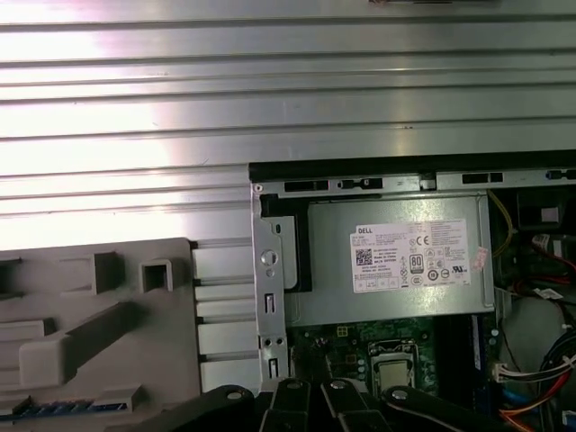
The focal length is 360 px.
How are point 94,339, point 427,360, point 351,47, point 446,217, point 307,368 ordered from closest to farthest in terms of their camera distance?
point 307,368, point 446,217, point 94,339, point 427,360, point 351,47

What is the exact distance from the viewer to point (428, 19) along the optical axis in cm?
39.9

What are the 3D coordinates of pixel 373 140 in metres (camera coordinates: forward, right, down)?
(0.393, 0.096, -0.088)

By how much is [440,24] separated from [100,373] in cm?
52.6

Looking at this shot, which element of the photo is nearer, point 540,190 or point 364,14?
point 540,190

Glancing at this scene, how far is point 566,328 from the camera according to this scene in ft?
1.110

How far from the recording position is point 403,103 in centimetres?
39.6

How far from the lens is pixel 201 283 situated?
1.234 feet

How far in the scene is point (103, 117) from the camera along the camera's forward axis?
376 mm

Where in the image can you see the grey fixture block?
(100, 307)

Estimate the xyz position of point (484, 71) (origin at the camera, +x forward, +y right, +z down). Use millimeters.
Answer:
(403, 226, -170)

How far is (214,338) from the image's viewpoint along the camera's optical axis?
1.228ft

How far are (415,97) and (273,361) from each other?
0.328 m

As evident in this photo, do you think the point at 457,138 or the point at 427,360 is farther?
the point at 457,138

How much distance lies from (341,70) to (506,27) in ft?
0.653

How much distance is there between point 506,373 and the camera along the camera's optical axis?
0.346m

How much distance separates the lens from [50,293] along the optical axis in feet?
1.179

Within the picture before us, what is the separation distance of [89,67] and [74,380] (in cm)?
32.6
